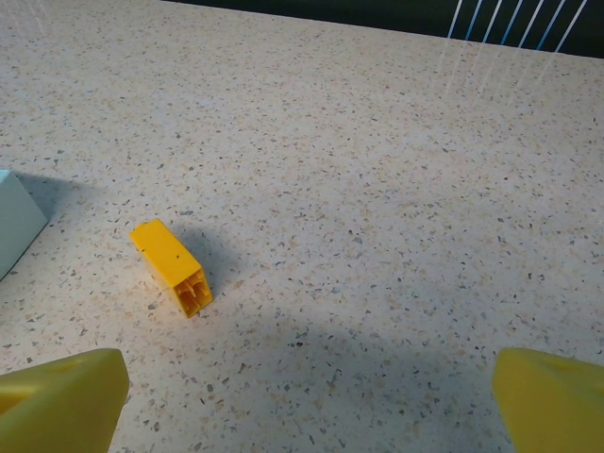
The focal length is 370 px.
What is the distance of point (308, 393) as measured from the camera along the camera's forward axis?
0.522 feet

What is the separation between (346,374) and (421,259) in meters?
0.078

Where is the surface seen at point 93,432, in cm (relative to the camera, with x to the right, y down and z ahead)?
(-4.7, 4.5, 8.2)

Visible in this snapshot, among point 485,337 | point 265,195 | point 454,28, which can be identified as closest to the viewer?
point 485,337

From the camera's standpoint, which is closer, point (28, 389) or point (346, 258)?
point (28, 389)

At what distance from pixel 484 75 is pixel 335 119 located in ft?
0.525

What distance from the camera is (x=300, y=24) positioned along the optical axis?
0.383 metres

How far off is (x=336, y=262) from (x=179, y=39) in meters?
0.289

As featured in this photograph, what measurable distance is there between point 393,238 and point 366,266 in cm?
2.6

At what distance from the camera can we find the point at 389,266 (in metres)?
0.201

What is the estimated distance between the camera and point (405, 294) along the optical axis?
7.50 inches

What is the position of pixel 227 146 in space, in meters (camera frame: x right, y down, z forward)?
(-0.053, -0.058, 0.258)

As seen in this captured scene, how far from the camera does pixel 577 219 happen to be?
0.228m

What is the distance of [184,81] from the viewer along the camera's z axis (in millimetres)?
307

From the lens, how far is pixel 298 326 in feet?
0.584

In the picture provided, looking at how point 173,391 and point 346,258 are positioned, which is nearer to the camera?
point 173,391

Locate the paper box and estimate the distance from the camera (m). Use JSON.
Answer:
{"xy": [14, 222], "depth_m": 0.187}

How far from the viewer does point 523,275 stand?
201 mm
